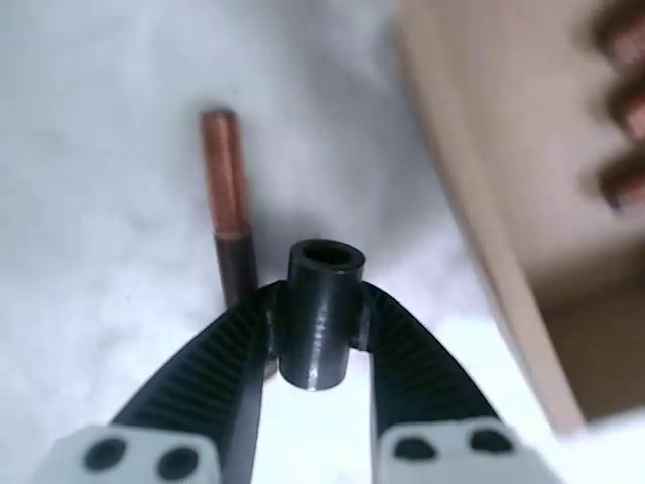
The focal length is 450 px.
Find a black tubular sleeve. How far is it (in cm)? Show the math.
Location: (323, 323)
Edge pixels: (311, 391), (331, 241)
Apparent size = √((331 − 311)² + (391 − 241)²) = 151 px
True size ≈ 4.0 cm
Depth = focal length × true size / apparent size = 450 × 4.0 / 151 = 11.9 cm
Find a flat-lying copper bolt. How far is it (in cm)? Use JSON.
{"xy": [227, 193], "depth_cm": 11.2}
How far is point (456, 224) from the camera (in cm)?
12.2
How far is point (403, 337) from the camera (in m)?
0.105
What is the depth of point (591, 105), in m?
0.110
